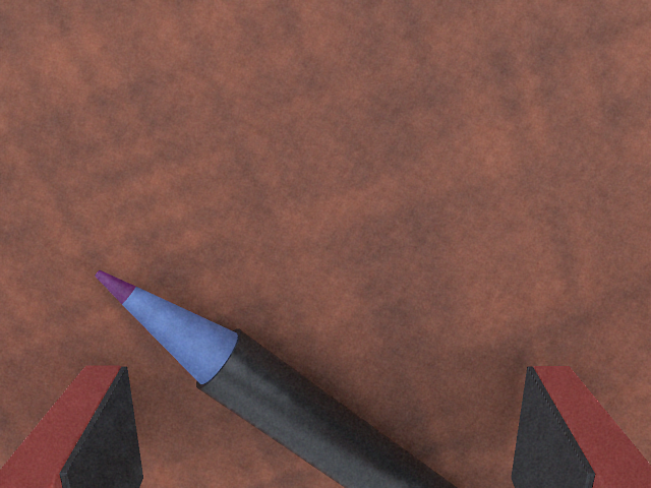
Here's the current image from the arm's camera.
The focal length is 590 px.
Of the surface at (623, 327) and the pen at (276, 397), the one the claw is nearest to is the pen at (276, 397).
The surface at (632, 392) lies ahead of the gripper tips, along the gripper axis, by 0.006 metres.
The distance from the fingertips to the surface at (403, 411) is 0.014 metres.
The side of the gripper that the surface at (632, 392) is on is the right.
